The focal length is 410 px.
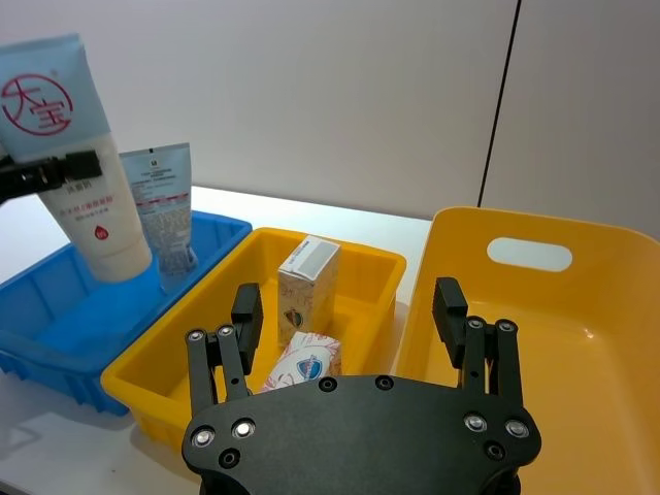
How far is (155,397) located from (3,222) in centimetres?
53.6

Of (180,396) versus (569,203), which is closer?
(180,396)

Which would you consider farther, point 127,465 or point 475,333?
point 127,465

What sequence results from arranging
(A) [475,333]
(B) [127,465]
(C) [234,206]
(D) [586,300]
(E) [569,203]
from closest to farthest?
(A) [475,333]
(B) [127,465]
(D) [586,300]
(E) [569,203]
(C) [234,206]

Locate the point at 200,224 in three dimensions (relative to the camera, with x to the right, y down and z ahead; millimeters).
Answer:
(-161, -27, 497)

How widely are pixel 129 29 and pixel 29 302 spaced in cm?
41.7

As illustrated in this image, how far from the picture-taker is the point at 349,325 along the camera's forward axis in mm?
429

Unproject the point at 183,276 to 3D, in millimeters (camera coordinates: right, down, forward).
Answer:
(-156, 32, 424)

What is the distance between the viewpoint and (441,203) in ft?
1.955

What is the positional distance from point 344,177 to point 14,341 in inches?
17.48

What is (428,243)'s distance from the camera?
1.181 ft

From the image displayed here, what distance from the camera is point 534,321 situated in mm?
420

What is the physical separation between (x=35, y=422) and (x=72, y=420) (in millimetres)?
31

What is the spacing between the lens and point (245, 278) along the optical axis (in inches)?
17.53

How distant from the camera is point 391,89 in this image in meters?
0.525

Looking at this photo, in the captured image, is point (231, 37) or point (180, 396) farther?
point (231, 37)

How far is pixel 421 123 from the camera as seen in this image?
540 millimetres

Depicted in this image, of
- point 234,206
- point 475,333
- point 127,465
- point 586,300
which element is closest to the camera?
point 475,333

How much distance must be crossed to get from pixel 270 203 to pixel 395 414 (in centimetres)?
57.2

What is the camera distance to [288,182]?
660 mm

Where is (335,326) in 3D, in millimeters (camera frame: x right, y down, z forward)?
(4, 85, 427)

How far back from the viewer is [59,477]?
1.007 ft

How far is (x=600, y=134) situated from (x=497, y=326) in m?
0.443
